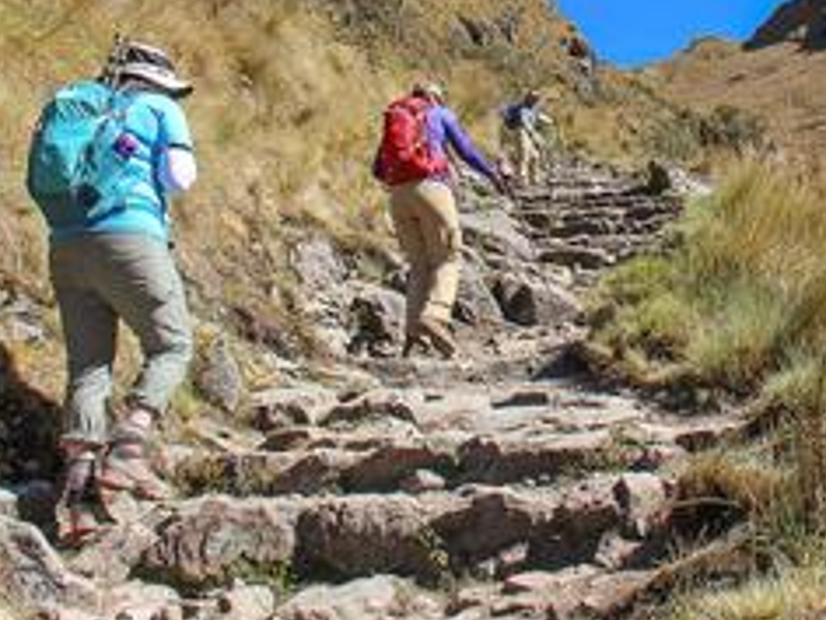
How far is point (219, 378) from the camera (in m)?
7.93
